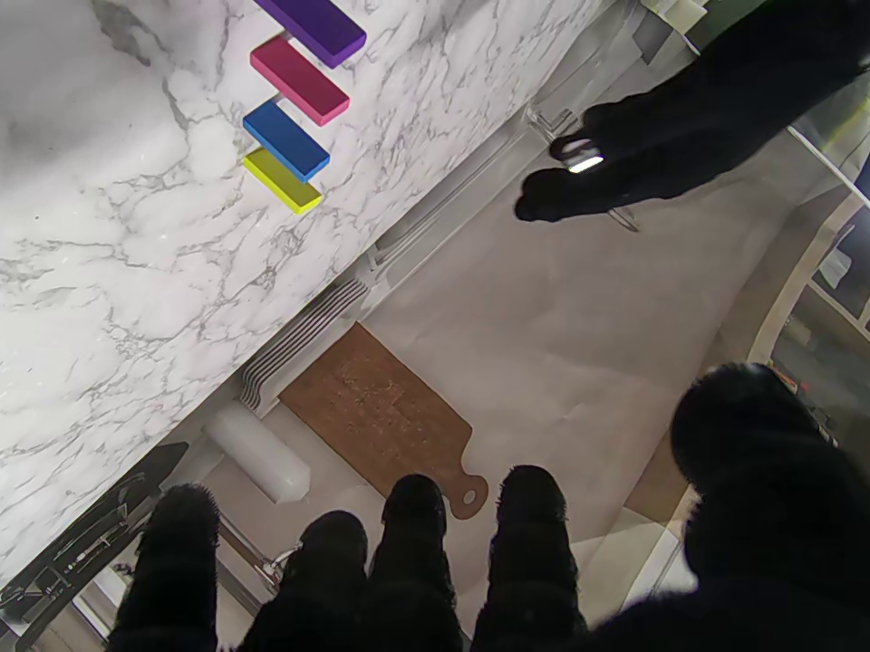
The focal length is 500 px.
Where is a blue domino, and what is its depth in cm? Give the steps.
Position in the image: (275, 129)
Endpoints: (253, 110), (318, 170)
Apparent size = sqrt((318 - 253)^2 + (170 - 110)^2) = 88 px
Actual size: about 4.5 cm
Depth = focal length * actual size / apparent size = 500 * 4.5 / 88 = 25.6 cm
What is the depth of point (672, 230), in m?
0.945
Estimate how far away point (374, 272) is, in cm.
78.1
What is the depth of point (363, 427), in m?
0.700
